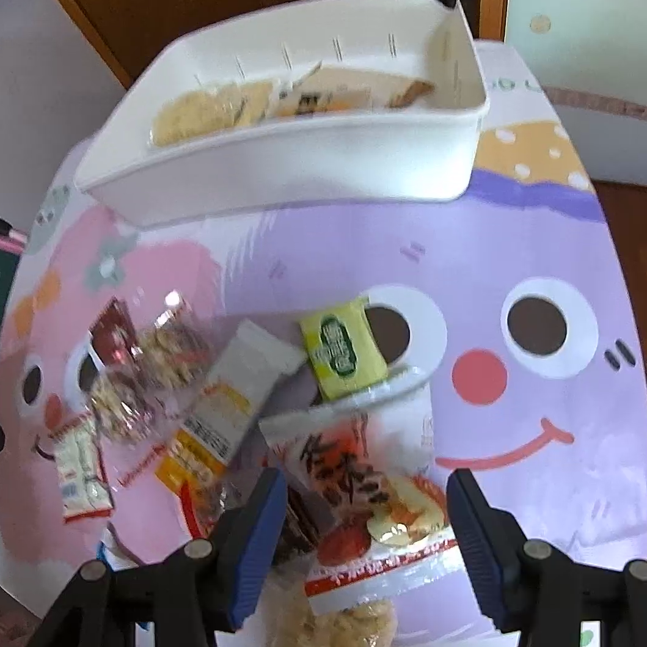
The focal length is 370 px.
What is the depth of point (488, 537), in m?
0.081
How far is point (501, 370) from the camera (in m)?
0.212
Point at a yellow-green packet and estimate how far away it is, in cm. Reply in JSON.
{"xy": [343, 349], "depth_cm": 21.1}
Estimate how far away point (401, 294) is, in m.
0.231
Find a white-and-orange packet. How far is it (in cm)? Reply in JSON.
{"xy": [237, 399], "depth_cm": 21.0}
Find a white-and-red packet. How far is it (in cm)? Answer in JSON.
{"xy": [365, 497], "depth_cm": 15.1}
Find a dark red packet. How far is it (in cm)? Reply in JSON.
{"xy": [115, 331], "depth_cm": 24.1}
